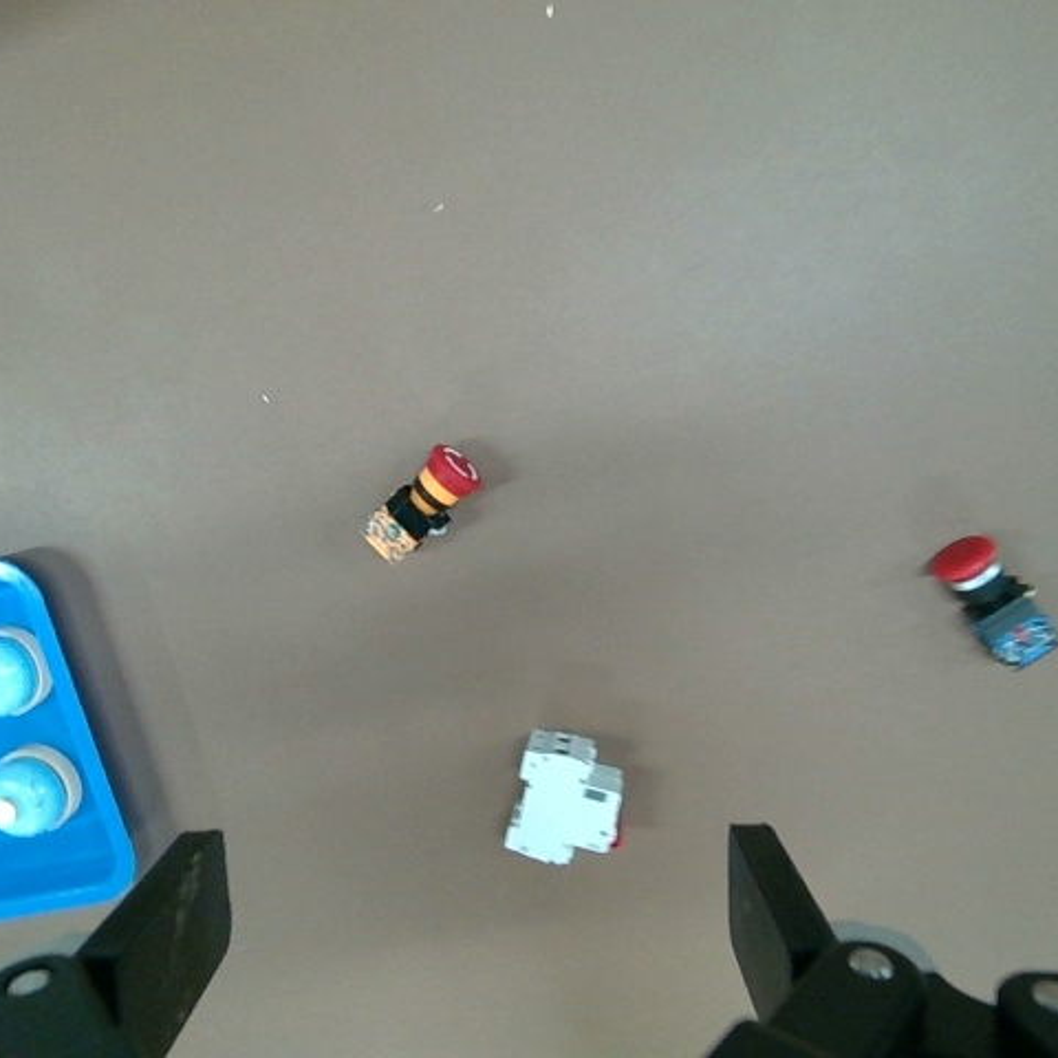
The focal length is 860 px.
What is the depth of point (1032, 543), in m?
0.52
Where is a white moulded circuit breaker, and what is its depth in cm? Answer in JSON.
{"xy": [569, 805], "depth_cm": 55.2}
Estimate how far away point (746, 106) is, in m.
0.49
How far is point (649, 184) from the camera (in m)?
0.50
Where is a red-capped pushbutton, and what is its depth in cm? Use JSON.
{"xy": [973, 556], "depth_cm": 49.4}
